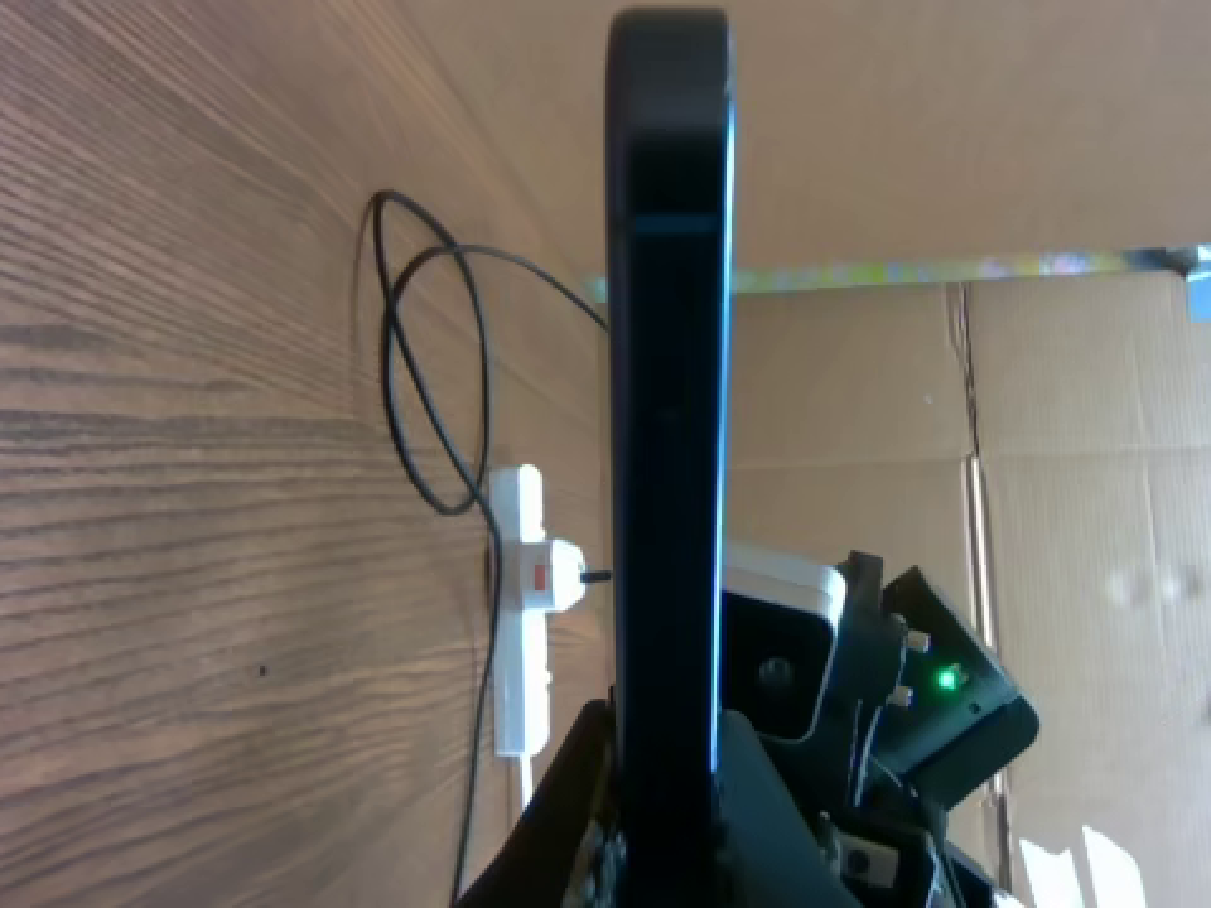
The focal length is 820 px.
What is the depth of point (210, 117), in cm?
30.3
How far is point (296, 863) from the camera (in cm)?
33.2
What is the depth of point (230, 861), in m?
0.292
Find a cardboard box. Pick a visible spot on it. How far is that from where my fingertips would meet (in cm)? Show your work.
Where the fingertips would meet: at (670, 745), depth ≈ 9.5 cm
Cardboard box: at (1033, 437), depth ≈ 94.5 cm
Forward = object depth - fingertip depth = 94.5 - 9.5 = 85.0 cm
Right of the fingertips ≈ 41.1 cm
Down from the fingertips ≈ -5.5 cm
Straight-line distance = √(forward² + right² + down²) = √(85.0² + 41.1² + (-5.5)²) = 94.6 cm
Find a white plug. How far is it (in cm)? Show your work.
Location: (543, 563)
Opposite edges: (536, 467), (540, 747)
Size in the image = √((540 - 536)² + (747 - 467)²) = 280 px
Actual size ≈ 20.4 cm
Distance = focal length × actual size / size in the image = 820 × 20.4 / 280 = 59.7 cm
